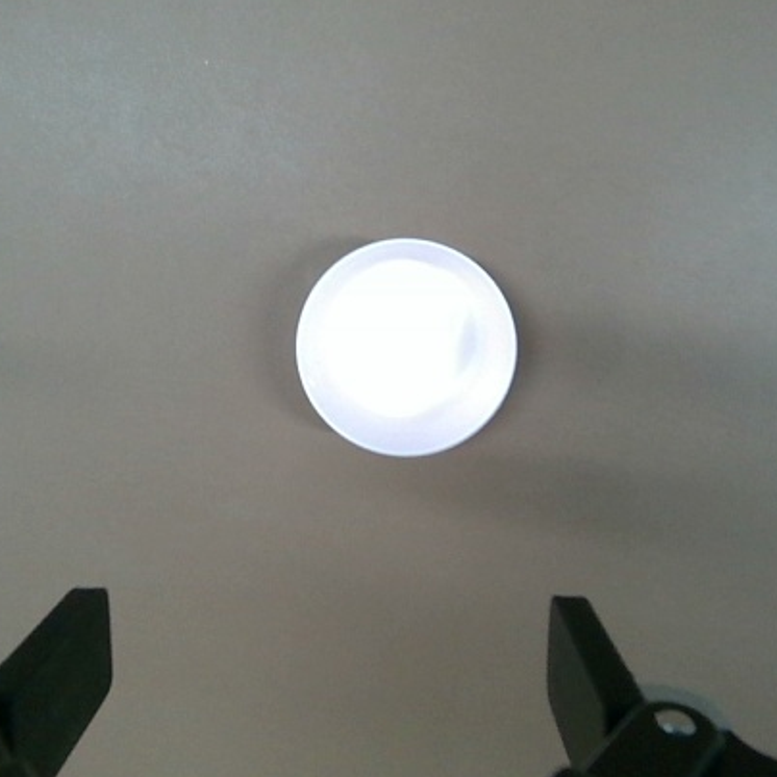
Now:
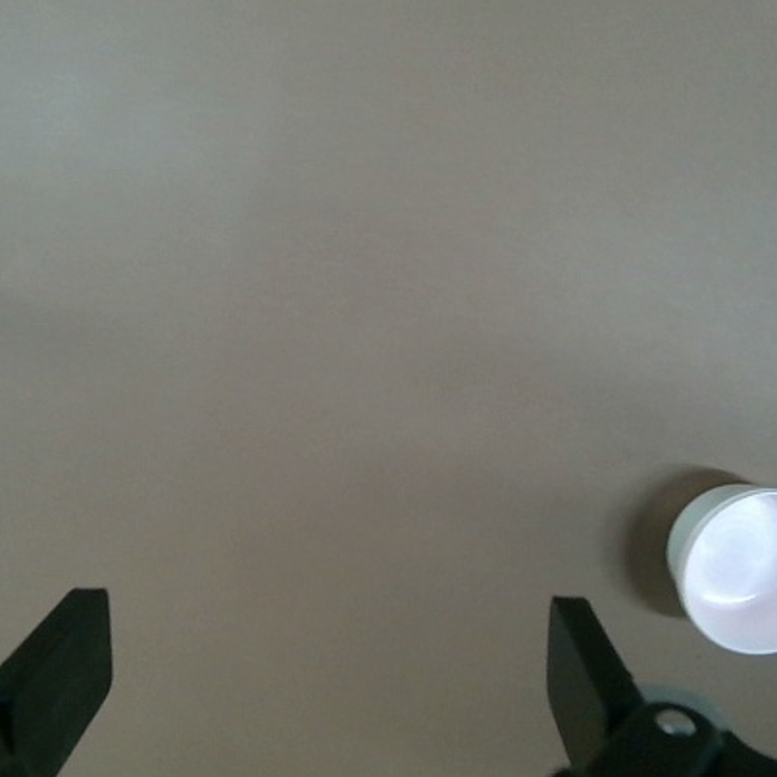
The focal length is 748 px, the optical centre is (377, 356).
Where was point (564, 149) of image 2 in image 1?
out of view
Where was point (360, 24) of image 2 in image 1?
out of view
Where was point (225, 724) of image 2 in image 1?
hidden
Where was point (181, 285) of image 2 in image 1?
[503, 282]
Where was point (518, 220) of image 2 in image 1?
out of view
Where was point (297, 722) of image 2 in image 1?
hidden
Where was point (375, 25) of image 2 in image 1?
out of view
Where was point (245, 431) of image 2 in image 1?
[582, 442]
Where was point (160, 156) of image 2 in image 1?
[471, 136]
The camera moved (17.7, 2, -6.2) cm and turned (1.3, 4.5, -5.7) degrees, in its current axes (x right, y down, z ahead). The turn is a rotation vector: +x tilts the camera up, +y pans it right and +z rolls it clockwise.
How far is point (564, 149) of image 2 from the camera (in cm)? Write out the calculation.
In image 1: out of view, so can't triangulate
Depth by eye ≈ 50.8 cm
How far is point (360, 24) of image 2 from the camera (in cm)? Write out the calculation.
In image 1: out of view, so can't triangulate
Depth by eye ≈ 49.0 cm
